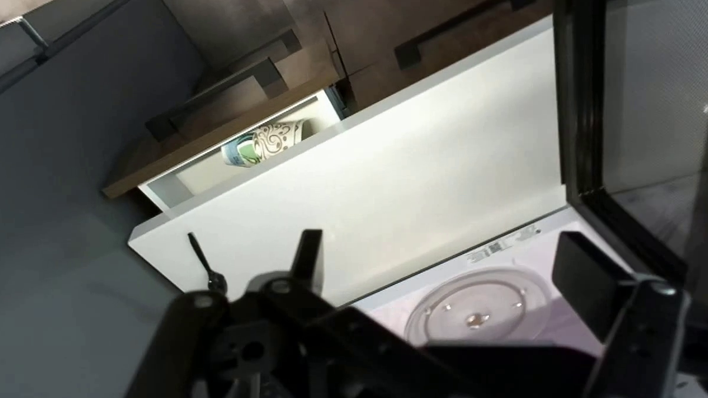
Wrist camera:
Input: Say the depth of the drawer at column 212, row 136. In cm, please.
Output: Around 63.0 cm.
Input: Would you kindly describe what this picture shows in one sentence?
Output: A black gripper is held above a white counter with a black utensil on it, beside an open drawer holding a patterned cup and an open microwave with a round turntable.
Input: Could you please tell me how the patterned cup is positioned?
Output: Lying on its side
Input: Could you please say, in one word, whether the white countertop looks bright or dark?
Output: Bright
